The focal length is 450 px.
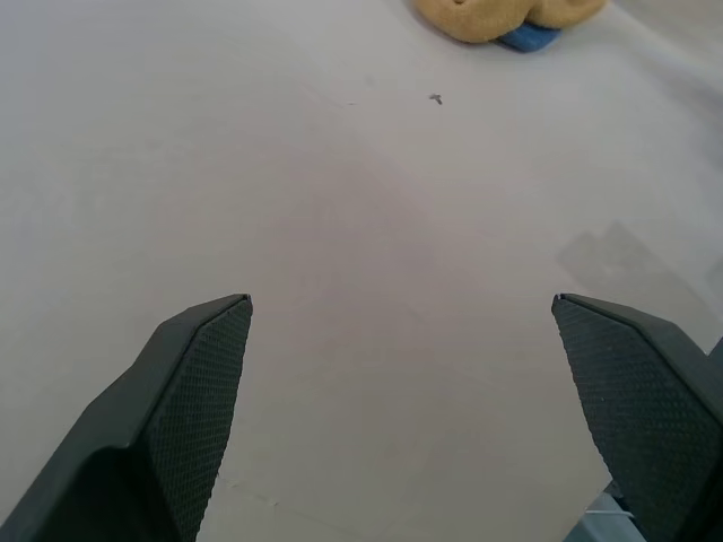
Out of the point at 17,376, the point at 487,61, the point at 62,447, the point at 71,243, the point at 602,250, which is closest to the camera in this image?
the point at 62,447

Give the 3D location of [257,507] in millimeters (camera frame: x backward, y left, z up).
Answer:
(-115, 27, -61)

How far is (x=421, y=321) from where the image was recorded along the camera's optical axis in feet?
0.53

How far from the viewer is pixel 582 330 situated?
0.09 meters

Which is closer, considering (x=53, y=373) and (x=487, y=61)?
(x=53, y=373)

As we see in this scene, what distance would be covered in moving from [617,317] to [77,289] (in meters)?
0.14

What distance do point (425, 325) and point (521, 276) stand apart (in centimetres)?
5.5

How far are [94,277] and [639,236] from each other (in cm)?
24.2

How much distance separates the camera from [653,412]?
0.07 m

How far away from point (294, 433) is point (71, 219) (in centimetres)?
10.3

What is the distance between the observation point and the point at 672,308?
202 millimetres

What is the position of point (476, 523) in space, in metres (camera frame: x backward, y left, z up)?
(-0.127, -0.033, -0.072)

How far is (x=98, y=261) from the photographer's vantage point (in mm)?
142

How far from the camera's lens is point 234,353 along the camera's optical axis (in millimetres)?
92

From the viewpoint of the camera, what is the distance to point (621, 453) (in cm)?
7.6

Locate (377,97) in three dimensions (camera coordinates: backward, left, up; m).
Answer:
(-0.228, -0.008, 0.092)

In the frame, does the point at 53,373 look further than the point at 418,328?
No

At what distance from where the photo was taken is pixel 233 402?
0.09 meters

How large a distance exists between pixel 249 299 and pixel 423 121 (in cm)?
15.9

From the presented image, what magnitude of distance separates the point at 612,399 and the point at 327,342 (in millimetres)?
87

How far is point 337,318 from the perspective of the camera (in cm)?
15.2

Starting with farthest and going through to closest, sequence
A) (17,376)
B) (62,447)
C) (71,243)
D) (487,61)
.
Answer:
(487,61) → (71,243) → (17,376) → (62,447)

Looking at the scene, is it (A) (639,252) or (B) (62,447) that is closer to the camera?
(B) (62,447)
